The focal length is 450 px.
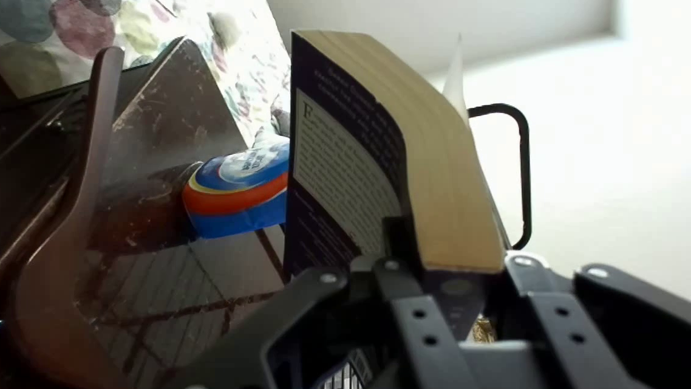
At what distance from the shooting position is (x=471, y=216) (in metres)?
0.129

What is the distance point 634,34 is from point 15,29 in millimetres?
3036

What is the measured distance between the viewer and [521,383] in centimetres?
8.6

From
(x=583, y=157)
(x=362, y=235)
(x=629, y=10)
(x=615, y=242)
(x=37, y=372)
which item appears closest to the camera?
(x=362, y=235)

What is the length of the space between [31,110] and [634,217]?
1.845 metres

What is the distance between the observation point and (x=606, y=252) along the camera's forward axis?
158.1 cm

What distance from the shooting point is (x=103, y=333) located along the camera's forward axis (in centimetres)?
33.4

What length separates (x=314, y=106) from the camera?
19.1cm

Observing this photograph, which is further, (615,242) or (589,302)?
(615,242)

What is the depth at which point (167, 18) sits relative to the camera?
1.242m

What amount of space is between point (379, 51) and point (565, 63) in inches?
118.23

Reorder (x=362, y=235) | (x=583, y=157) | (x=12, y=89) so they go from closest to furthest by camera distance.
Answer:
(x=362, y=235)
(x=12, y=89)
(x=583, y=157)

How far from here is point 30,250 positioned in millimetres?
288

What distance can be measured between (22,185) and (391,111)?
344 millimetres

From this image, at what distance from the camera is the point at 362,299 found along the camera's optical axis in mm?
120

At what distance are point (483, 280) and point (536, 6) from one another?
3220mm

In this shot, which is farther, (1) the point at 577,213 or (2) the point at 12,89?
(1) the point at 577,213

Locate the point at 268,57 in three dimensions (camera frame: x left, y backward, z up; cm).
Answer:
(36.6, -212.5, 65.4)

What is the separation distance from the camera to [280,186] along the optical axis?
1.507ft

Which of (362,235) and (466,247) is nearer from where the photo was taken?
(466,247)

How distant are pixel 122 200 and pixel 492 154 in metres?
2.012

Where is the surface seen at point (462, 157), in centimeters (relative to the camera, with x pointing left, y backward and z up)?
(-3.7, -14.1, 1.2)

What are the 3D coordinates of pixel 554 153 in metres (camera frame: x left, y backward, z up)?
(-0.985, -2.086, 0.194)
